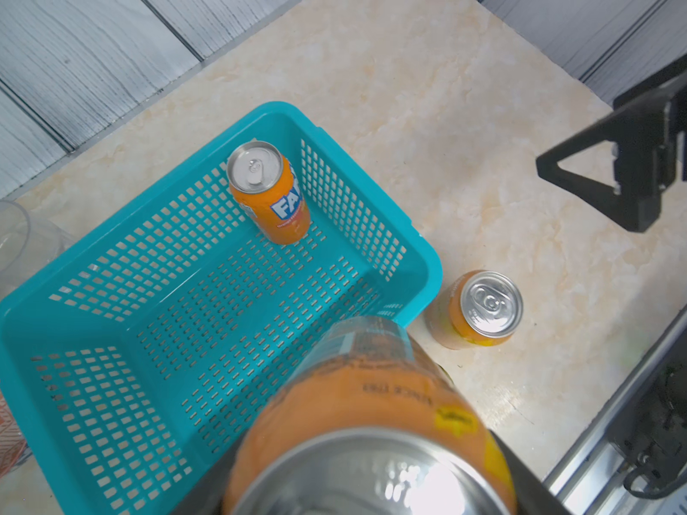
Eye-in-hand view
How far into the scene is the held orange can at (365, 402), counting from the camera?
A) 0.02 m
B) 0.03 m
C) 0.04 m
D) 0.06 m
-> D
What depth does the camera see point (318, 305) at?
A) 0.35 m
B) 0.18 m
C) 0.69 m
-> A
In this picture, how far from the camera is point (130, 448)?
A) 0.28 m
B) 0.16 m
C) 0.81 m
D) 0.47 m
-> A
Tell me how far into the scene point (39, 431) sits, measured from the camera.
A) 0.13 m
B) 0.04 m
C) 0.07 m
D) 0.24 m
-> D
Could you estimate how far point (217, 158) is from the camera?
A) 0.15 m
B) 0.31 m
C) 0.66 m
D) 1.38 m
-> B
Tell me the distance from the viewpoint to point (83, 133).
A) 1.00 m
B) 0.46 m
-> B
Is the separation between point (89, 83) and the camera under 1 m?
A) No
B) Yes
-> B
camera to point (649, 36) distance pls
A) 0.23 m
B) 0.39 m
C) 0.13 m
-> B
